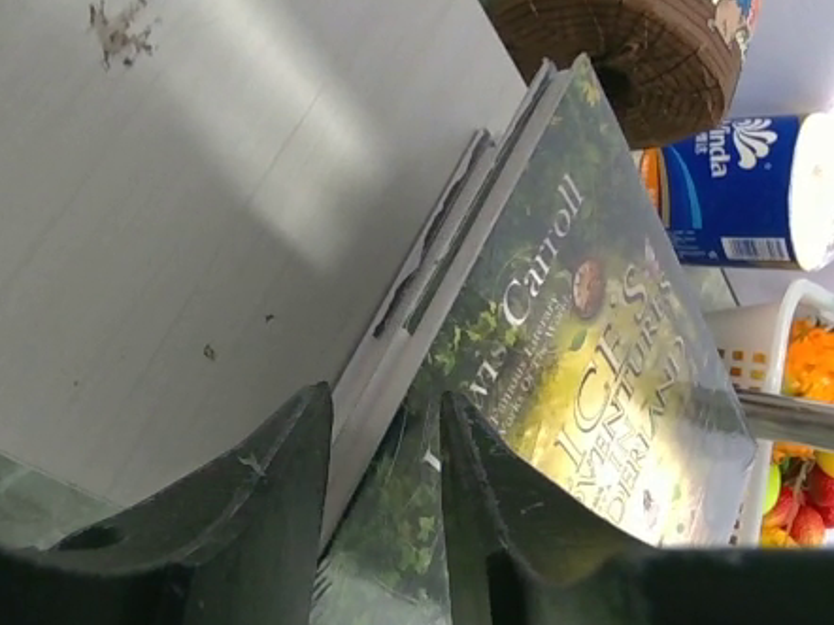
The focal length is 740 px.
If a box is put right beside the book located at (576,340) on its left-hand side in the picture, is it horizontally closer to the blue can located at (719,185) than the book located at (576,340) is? No.
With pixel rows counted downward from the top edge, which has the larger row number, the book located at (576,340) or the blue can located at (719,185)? The book.
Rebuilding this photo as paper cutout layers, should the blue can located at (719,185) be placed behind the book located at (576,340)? Yes.
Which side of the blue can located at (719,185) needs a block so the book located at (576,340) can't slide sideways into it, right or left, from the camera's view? Left.
